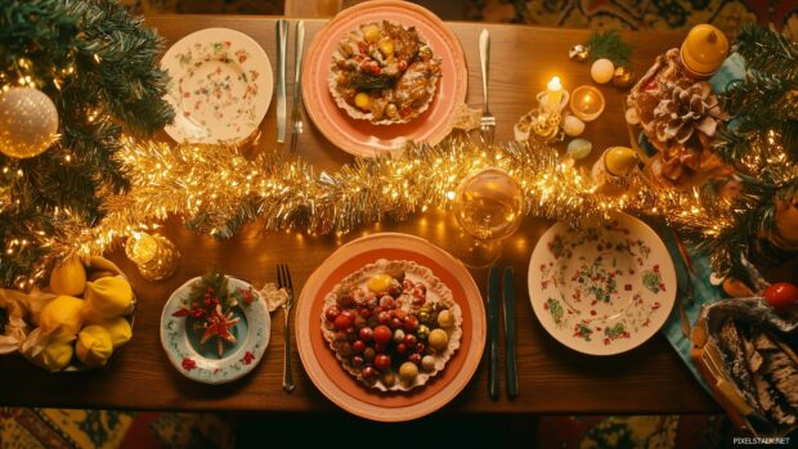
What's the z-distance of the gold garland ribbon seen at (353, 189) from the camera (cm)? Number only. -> 128.9
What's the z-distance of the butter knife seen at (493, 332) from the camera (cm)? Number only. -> 127.6
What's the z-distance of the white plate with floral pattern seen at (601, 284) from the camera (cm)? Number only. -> 130.5
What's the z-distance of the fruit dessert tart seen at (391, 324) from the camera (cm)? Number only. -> 124.5
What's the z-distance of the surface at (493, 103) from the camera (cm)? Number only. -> 136.7
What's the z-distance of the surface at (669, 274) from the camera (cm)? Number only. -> 128.2
